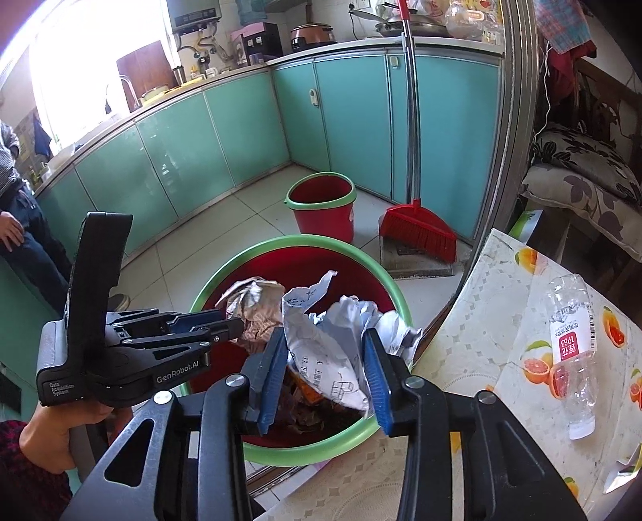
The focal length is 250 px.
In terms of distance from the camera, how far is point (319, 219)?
79.6cm

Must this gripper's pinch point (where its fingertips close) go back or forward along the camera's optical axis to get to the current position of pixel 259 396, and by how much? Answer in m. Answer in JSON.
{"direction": "back", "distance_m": 0.058}

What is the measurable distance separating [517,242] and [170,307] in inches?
44.74

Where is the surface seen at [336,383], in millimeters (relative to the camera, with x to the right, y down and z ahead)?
(7, 55, 113)

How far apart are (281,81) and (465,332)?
4.813ft

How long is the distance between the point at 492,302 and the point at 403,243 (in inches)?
26.57

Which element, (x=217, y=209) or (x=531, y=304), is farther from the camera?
(x=217, y=209)

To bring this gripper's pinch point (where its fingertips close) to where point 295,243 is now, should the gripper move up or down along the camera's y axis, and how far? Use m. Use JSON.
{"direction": "up", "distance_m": 0.069}

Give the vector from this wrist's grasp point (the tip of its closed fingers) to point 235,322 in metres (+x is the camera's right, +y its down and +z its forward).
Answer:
(-0.076, 0.008, 0.073)

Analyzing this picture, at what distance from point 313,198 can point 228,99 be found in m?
0.84

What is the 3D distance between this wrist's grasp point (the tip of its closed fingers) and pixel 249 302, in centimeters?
10.1

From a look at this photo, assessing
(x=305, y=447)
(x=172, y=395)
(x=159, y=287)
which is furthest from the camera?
(x=159, y=287)

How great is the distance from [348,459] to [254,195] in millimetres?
1416

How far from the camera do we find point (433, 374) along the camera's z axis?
197 millimetres

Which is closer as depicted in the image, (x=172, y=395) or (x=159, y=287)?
(x=172, y=395)

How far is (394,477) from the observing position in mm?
142

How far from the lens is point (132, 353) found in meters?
0.10

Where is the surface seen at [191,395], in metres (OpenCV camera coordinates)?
(-0.047, 0.045, 0.071)

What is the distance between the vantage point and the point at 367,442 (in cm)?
16.7

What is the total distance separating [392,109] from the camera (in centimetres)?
75.8

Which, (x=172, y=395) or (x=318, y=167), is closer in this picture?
(x=172, y=395)

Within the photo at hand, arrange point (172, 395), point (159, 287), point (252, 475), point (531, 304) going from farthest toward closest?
point (159, 287)
point (252, 475)
point (531, 304)
point (172, 395)

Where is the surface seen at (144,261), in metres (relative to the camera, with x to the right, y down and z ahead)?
(-1.014, -0.054, 1.156)

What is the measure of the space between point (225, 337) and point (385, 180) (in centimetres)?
102.6

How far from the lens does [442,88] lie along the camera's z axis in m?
0.55

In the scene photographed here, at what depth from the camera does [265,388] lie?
78 mm

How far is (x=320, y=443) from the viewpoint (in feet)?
0.47
